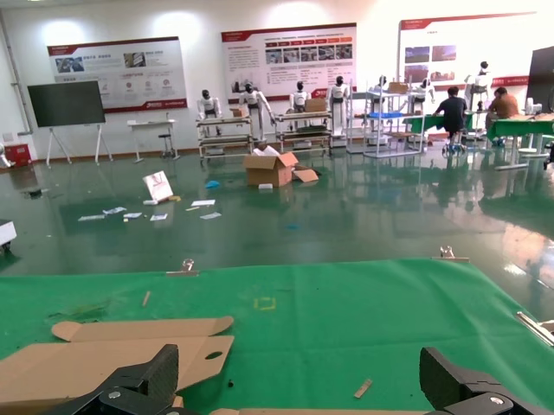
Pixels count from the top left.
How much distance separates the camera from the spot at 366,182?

About 4.71 m.

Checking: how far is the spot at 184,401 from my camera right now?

About 0.43 m.

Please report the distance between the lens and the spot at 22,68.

About 6.19 m.

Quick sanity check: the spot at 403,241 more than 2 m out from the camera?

Yes.

